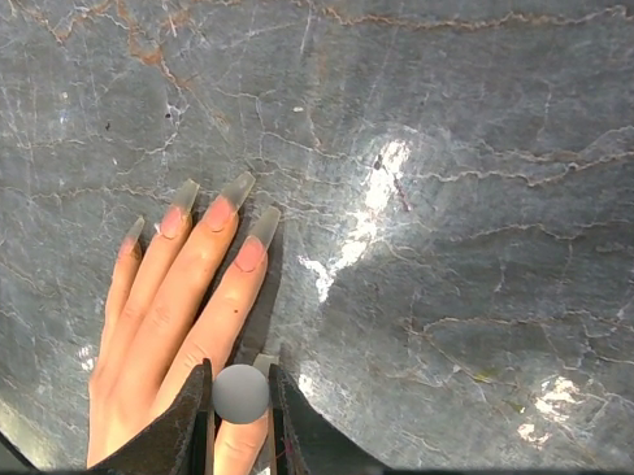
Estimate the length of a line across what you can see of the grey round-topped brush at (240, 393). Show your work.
Actual size ≈ 1.5 cm
Edge pixels: (240, 365), (240, 423)
Size in the image = 423 − 365 = 58 px
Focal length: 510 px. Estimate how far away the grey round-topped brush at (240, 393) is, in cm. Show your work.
Distance from the camera = focal length × actual size ÷ size in the image = 510 × 1.5 ÷ 58 = 13.2 cm
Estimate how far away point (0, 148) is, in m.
0.248
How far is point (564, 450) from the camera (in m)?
0.140
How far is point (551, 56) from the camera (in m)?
0.111
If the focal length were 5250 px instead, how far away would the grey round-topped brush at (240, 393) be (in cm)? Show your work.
Distance from the camera = focal length × actual size ÷ size in the image = 5250 × 1.5 ÷ 58 = 135.8 cm
